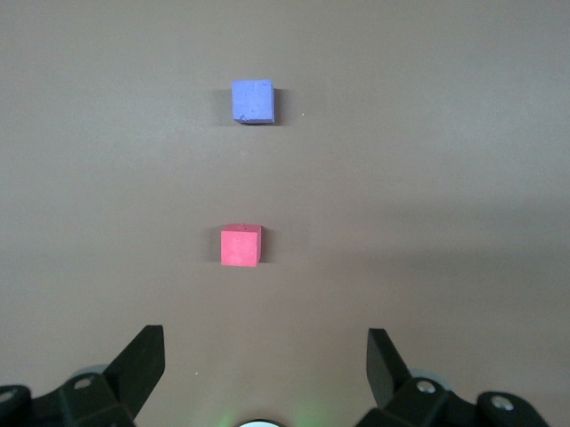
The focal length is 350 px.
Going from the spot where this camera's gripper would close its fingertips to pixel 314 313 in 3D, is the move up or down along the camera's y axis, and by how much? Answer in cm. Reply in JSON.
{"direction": "down", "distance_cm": 11.9}

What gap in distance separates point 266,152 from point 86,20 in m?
0.369

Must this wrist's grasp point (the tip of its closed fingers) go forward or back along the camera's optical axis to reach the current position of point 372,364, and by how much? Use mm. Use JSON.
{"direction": "back", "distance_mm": 18}

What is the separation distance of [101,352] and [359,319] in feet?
1.669

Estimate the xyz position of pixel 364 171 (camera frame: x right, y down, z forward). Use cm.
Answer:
(13.4, -8.0, 60.1)

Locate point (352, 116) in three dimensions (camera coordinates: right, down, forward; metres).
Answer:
(0.109, -0.172, 0.585)

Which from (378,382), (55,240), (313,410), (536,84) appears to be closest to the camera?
(378,382)

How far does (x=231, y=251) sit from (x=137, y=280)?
0.213m

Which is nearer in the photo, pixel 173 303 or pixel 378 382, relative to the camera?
pixel 378 382

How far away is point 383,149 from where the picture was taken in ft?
1.946

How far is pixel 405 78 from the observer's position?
57.2 centimetres

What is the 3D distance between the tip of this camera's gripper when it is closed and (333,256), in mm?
473

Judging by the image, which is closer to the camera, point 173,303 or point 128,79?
point 128,79

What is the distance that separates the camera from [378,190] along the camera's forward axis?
606 mm

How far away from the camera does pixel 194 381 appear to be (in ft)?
2.228

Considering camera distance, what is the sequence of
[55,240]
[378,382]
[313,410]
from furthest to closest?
[313,410]
[55,240]
[378,382]

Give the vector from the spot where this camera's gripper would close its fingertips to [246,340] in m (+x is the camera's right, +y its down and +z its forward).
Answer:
(-0.069, 0.174, 0.497)

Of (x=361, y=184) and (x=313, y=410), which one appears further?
(x=313, y=410)

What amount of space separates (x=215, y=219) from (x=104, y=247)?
0.217 meters

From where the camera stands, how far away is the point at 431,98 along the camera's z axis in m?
0.576

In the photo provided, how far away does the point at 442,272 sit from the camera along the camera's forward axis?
2.057 ft

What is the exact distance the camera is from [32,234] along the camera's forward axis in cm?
63.7

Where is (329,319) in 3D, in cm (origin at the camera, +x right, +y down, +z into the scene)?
(7.8, 19.3, 64.9)

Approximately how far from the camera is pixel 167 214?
0.624 metres

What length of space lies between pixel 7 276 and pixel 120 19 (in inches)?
20.39

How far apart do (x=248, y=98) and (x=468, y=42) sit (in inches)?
14.70

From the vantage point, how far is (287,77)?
0.578 metres
